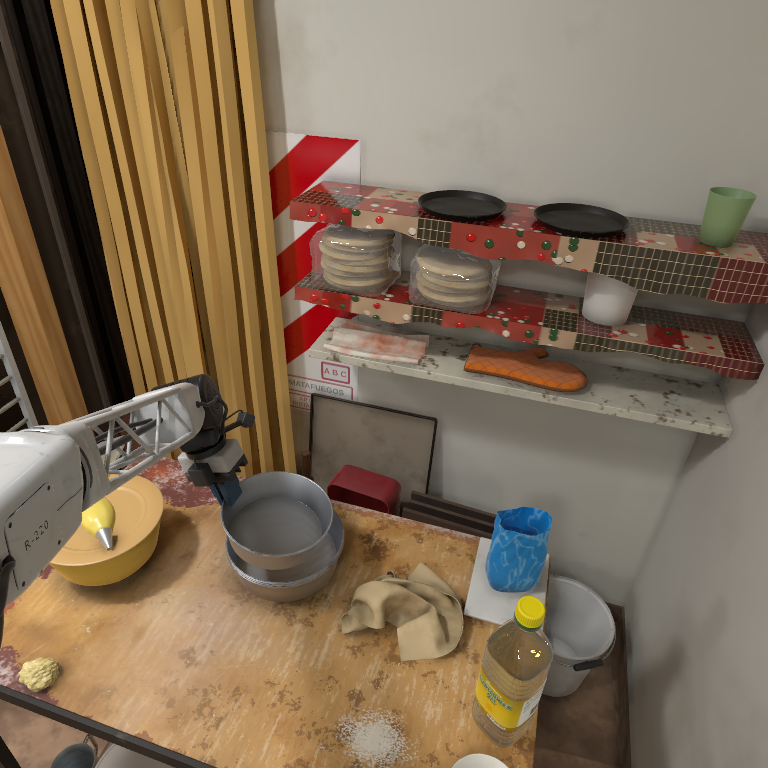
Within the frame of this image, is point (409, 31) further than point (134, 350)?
No

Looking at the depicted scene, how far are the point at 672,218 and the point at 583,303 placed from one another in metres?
0.26

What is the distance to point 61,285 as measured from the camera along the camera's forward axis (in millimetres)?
2019

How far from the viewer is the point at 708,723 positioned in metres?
1.13

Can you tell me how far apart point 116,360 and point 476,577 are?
7.286ft

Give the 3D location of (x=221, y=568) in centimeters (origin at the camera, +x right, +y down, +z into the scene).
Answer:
(-31.2, 35.4, 111.6)

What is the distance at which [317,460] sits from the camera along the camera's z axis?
6.461 ft

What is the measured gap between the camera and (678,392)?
1.42m

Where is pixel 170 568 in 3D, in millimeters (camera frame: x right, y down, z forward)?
(-408, 353, 1112)

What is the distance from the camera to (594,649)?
1786 millimetres

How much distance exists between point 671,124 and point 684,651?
1164 mm

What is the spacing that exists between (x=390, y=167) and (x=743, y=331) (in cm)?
90.9

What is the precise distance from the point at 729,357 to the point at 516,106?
2.319 feet

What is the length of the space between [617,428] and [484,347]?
1.445 ft

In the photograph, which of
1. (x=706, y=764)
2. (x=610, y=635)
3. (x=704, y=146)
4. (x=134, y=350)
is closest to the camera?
(x=706, y=764)

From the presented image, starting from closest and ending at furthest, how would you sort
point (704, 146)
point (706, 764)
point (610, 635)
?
1. point (706, 764)
2. point (704, 146)
3. point (610, 635)

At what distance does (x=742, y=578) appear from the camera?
1.11 m

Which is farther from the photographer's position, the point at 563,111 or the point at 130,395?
the point at 130,395

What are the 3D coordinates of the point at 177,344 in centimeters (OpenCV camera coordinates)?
(-64.7, -12.4, 182.2)

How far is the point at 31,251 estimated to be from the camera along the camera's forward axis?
1846 millimetres

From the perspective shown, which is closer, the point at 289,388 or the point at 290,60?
the point at 290,60

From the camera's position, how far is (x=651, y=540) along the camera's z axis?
178.6cm

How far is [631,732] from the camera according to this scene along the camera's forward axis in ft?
5.28
